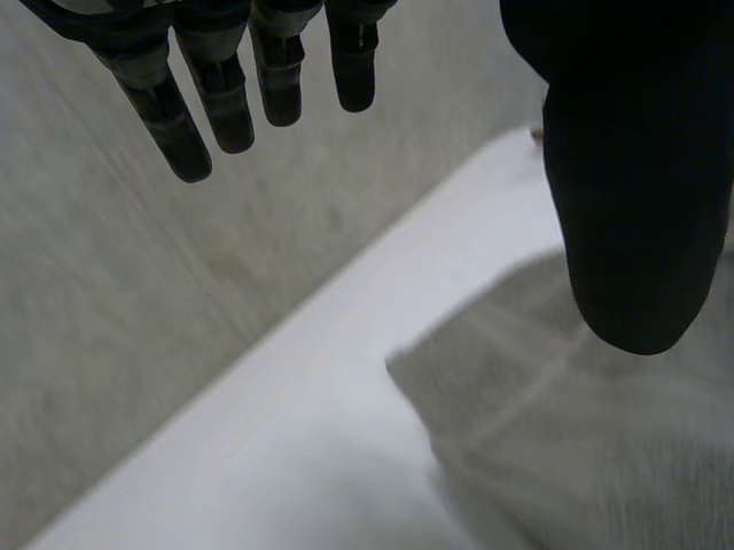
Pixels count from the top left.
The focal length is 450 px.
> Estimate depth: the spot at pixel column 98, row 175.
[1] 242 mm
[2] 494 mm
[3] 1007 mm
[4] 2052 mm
[2] 494 mm
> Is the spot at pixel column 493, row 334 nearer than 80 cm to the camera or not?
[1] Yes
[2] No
[1] Yes
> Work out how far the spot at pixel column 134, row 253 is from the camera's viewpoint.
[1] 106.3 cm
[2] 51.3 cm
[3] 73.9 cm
[2] 51.3 cm
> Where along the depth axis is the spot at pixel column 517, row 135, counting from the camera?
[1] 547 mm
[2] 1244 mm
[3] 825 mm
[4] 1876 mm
[3] 825 mm
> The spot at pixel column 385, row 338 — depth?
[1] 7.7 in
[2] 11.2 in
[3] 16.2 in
[3] 16.2 in
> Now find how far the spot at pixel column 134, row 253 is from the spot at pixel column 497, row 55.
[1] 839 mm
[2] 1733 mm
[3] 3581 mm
[1] 839 mm
